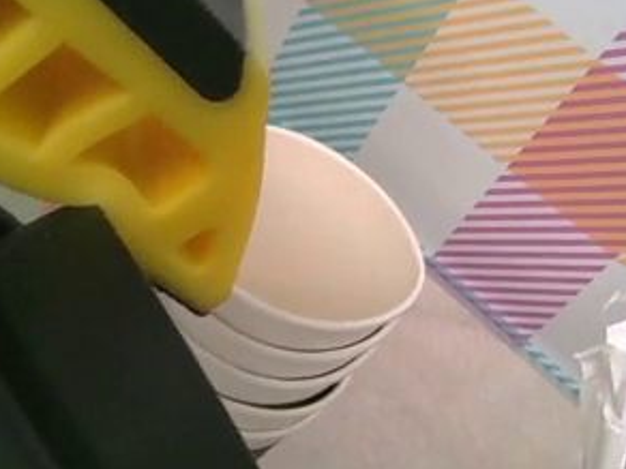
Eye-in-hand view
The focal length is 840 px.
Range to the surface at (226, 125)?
7.8 cm
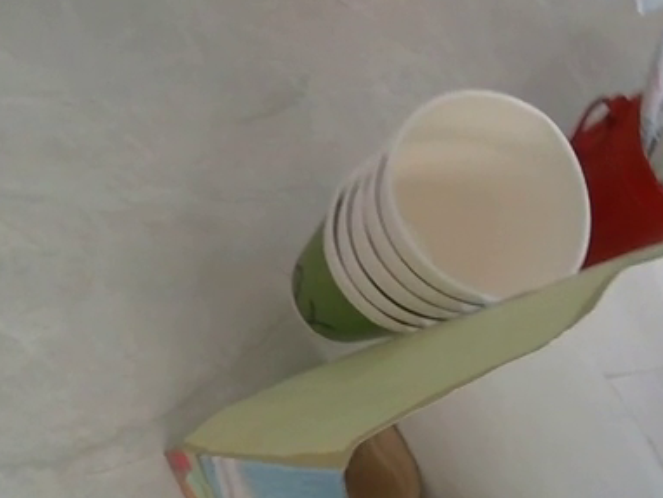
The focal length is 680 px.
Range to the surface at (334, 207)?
31.4 cm
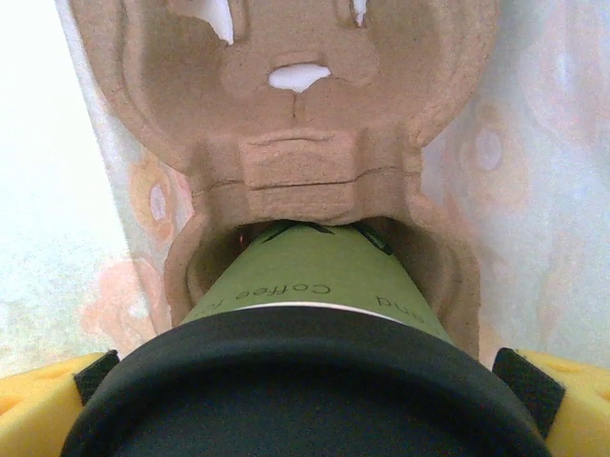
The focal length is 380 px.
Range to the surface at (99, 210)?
16.8 cm
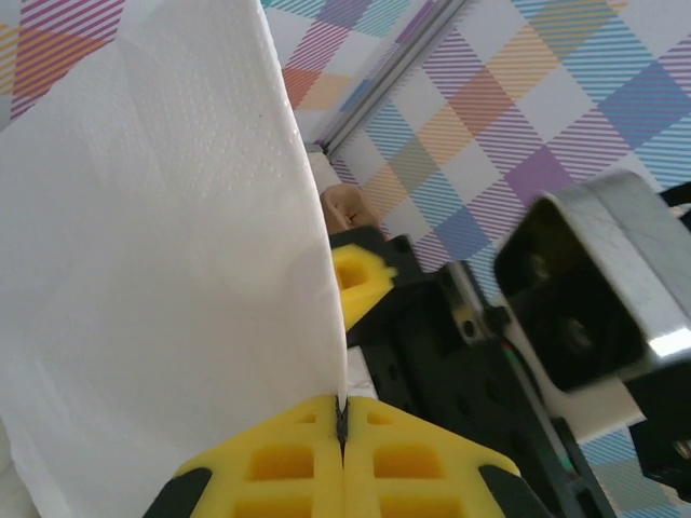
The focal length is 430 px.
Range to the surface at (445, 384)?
15.4 cm
